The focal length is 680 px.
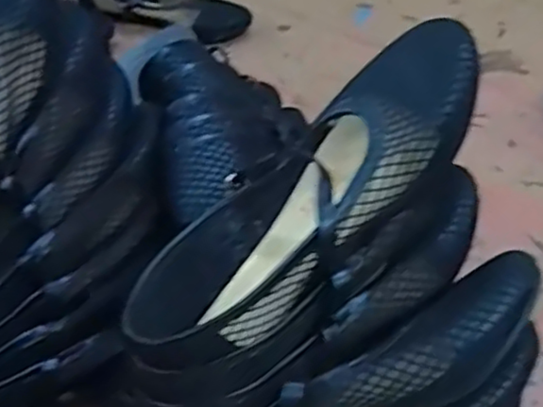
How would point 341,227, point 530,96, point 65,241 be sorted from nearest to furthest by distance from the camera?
point 341,227, point 65,241, point 530,96

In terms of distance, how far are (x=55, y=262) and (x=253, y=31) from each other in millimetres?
502

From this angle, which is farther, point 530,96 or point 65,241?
point 530,96

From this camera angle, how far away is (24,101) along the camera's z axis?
1.415ft

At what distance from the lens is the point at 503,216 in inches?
23.13

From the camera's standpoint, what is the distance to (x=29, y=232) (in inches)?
17.55

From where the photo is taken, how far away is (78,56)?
461mm

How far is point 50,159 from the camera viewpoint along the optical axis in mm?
454

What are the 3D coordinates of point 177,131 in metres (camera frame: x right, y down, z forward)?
(-0.064, -0.049, 0.466)

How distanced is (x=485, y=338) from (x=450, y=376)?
0.087 ft

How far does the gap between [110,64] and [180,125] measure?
0.074 m

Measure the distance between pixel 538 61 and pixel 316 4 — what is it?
310mm

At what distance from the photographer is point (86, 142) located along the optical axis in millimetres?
472

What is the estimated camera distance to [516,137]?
2.218ft

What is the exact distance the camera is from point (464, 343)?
0.328 m

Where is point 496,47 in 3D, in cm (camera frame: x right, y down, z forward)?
(26.7, -18.5, 78.9)

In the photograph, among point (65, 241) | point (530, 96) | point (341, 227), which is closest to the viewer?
point (341, 227)

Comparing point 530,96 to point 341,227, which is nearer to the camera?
point 341,227

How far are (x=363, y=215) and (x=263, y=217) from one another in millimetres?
81

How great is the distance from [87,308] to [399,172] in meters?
0.250

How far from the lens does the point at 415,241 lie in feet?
1.231

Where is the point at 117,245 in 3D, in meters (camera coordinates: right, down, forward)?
(-0.107, 0.029, 0.482)
